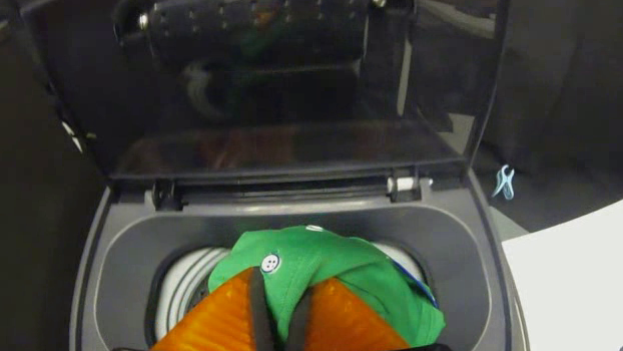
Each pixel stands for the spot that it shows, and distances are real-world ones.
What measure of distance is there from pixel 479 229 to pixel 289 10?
9.85 inches

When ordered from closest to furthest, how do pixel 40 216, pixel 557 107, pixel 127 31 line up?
pixel 127 31 < pixel 40 216 < pixel 557 107

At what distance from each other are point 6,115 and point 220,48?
0.197 metres

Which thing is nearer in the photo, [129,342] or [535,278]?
[129,342]

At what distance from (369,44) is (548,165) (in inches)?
40.53

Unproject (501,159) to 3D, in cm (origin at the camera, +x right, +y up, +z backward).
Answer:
(62.3, 4.0, -94.8)

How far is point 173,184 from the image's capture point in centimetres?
30.5

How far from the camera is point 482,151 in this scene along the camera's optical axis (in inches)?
36.64

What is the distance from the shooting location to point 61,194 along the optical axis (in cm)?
25.7

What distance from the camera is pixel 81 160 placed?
0.294 m

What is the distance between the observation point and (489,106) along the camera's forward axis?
25.2 cm

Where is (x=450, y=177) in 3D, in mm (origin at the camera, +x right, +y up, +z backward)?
(134, -4, -299)

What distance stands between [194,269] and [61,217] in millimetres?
153

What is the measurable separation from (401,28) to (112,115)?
0.250 m

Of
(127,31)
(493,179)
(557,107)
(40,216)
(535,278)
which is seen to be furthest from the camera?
(493,179)

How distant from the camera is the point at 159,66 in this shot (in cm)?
21.0

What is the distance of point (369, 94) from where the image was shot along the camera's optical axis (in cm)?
24.3

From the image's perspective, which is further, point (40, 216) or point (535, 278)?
point (535, 278)

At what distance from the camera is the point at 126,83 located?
22.0cm

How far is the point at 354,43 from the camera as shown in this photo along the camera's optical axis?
0.206 m

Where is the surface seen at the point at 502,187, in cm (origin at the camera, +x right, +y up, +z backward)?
(67.6, -6.5, -102.6)

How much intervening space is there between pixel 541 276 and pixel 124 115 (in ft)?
1.480
